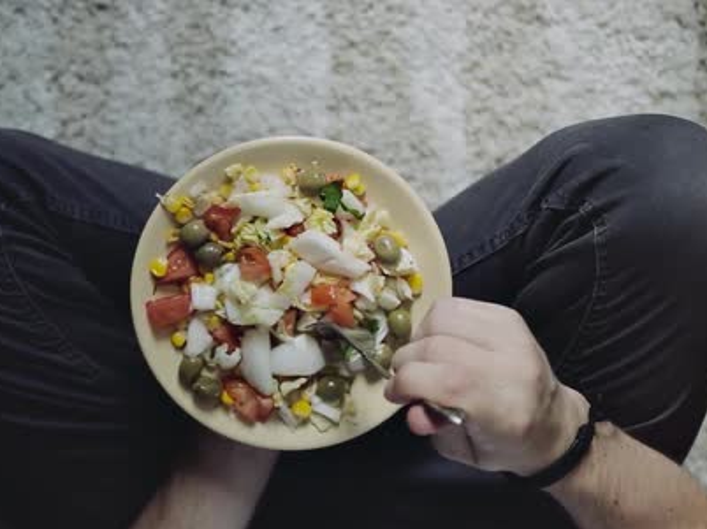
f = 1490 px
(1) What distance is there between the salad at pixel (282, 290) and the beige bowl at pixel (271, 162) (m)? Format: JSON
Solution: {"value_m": 0.085}
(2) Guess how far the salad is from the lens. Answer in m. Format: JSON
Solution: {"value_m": 0.918}
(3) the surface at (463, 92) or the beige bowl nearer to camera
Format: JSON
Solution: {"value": "beige bowl"}
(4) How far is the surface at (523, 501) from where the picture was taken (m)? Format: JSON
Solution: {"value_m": 1.004}
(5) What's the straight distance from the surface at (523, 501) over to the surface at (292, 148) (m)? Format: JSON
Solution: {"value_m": 0.286}
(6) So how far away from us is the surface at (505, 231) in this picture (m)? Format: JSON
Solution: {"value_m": 0.985}
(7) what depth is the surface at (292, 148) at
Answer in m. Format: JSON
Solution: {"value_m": 0.941}
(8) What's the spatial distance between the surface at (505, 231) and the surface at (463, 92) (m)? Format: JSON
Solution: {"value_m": 0.271}
